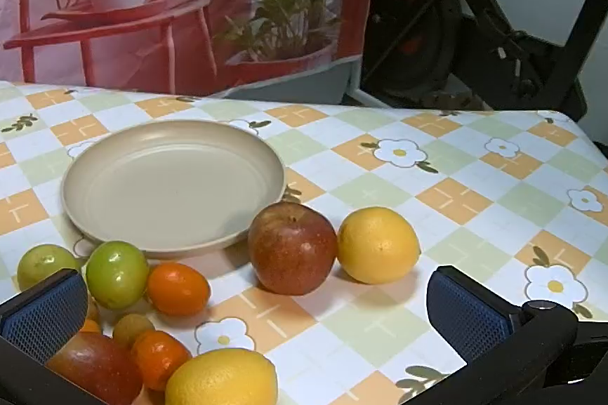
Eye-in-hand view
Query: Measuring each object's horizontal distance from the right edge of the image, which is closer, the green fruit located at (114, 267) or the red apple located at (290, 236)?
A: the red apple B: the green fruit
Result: A
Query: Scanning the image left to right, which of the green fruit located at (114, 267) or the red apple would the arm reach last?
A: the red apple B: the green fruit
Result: A
